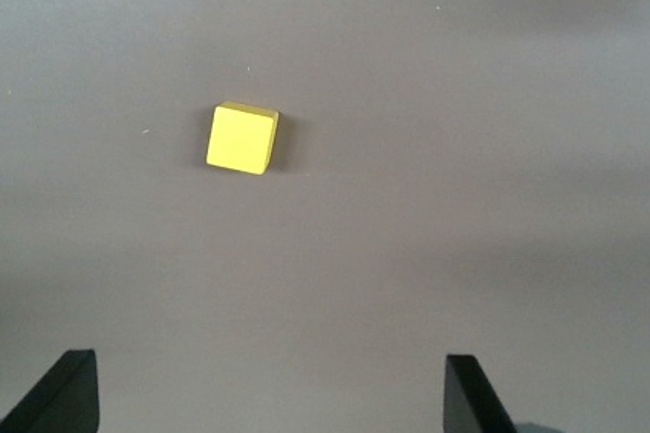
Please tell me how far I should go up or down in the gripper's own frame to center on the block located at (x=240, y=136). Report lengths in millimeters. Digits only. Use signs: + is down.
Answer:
-36
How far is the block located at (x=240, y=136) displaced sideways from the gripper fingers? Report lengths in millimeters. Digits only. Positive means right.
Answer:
-48
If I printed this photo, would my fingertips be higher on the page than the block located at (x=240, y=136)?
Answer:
no
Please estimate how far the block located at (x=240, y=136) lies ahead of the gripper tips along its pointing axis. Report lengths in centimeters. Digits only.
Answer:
33.3
